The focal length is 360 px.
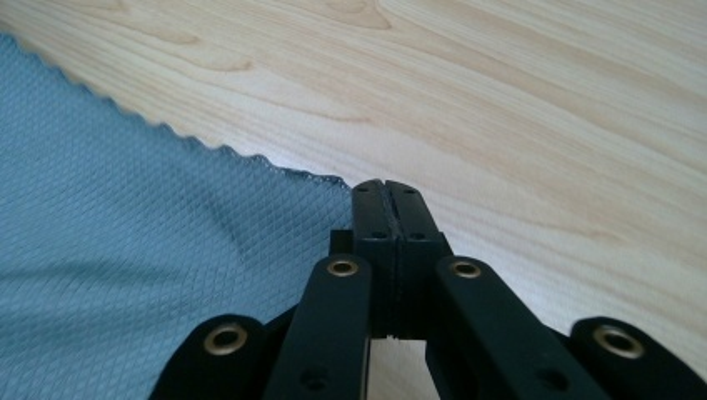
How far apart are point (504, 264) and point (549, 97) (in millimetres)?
93

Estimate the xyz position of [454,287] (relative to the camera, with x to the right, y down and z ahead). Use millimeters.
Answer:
(19, 16, 68)

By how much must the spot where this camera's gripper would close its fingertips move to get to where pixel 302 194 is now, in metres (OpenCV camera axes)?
(-0.025, -0.010, 0.002)

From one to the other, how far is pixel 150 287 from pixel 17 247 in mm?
50

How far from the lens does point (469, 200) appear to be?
5.87 inches

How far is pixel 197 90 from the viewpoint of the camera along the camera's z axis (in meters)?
0.168

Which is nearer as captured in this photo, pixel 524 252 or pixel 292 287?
pixel 292 287

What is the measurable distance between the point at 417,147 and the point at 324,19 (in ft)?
0.300

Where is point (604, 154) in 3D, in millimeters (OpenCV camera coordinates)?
(115, -21, 163)

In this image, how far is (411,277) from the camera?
8.0cm

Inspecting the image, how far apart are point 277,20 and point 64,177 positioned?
0.124 m

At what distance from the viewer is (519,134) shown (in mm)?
165

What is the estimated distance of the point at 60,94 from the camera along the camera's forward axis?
14.9 centimetres

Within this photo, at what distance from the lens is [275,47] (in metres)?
0.182

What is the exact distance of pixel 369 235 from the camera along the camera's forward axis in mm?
79

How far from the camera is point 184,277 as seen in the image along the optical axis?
0.100 metres

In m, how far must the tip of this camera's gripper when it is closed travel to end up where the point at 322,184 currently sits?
0.023

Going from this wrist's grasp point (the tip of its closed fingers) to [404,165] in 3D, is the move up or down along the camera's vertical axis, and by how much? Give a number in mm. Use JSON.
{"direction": "up", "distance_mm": 23}

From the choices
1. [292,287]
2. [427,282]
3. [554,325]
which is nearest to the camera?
[427,282]

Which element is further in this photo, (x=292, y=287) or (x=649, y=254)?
(x=649, y=254)

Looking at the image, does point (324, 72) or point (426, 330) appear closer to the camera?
point (426, 330)

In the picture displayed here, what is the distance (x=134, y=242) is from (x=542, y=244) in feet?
0.473

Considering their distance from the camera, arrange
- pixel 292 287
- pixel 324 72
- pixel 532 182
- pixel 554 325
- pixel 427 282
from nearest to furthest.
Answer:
1. pixel 427 282
2. pixel 292 287
3. pixel 554 325
4. pixel 532 182
5. pixel 324 72

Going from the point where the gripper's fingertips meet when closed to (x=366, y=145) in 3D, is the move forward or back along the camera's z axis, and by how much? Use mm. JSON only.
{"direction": "forward", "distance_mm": 46}

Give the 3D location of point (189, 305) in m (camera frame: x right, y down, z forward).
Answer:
(-0.044, 0.028, 0.097)

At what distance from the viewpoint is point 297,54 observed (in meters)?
0.180

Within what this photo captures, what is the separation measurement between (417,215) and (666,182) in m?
0.140
